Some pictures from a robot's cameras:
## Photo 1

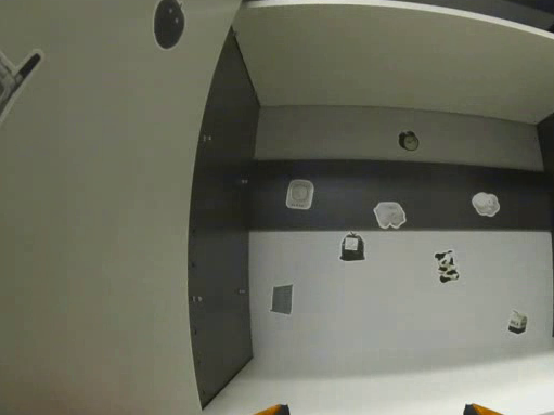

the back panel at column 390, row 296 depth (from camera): 17.9 inches
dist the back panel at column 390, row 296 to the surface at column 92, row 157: 17.2 inches
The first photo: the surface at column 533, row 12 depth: 14.4 inches
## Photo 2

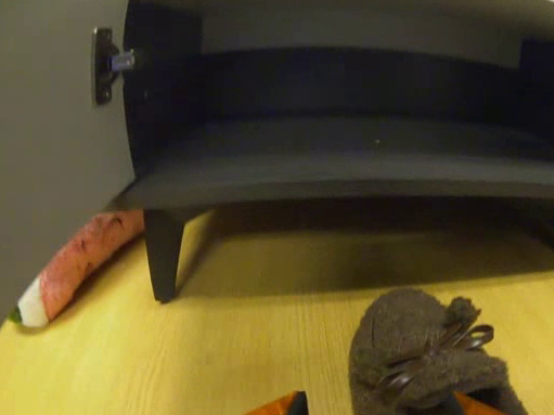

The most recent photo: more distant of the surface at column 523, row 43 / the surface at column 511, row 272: the surface at column 523, row 43
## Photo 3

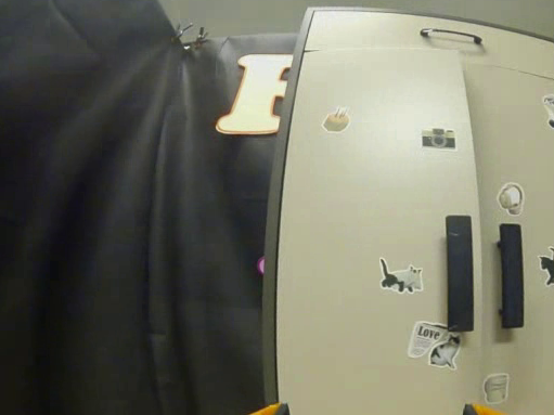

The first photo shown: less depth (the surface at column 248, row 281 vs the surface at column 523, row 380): the surface at column 523, row 380
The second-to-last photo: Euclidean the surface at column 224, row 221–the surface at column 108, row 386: 9.9 inches
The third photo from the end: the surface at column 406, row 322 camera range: 17.4 inches
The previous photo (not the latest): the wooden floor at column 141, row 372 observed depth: 8.5 inches
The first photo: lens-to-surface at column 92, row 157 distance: 5.0 inches
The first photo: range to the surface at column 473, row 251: 17.5 inches
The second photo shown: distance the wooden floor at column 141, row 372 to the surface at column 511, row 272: 14.2 inches
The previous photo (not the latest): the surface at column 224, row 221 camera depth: 16.3 inches
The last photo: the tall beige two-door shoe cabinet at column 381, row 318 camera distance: 11.6 inches
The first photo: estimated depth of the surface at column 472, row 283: 17.2 inches
